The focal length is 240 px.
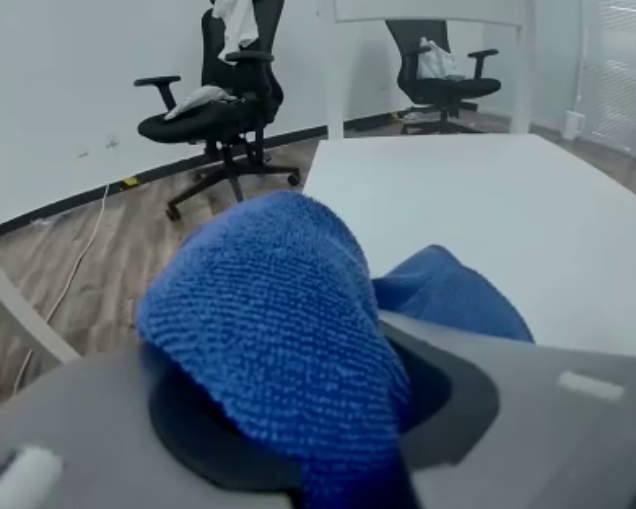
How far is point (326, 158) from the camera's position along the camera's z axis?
1.023ft

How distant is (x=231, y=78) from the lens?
974mm

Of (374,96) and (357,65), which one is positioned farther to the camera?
(374,96)

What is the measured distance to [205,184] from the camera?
41.24 inches

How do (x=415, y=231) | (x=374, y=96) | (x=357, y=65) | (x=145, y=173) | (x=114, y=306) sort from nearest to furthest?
1. (x=415, y=231)
2. (x=114, y=306)
3. (x=145, y=173)
4. (x=357, y=65)
5. (x=374, y=96)

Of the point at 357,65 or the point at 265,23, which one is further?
the point at 357,65

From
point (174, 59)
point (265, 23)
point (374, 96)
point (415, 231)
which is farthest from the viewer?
point (374, 96)

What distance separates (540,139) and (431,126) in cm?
135.5

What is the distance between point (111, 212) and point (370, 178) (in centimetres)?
159.4

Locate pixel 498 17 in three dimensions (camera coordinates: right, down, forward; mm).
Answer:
(283, -342, 204)

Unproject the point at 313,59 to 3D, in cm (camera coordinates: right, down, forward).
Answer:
(-4.7, -145.5, 146.5)

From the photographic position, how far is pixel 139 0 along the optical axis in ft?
2.480

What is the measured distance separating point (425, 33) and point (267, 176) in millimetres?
1546

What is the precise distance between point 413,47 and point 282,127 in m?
1.153

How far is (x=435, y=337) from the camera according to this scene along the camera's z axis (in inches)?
3.27

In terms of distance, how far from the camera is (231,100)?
878 mm

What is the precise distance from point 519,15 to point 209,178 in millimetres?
1192

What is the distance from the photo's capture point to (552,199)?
18.1 centimetres

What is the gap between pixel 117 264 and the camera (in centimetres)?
86.5

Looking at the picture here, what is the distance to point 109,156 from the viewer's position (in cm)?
125.8

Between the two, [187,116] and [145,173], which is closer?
[187,116]

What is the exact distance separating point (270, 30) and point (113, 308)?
4.262ft

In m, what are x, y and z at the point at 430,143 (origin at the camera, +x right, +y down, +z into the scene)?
(0.168, -0.158, 0.315)
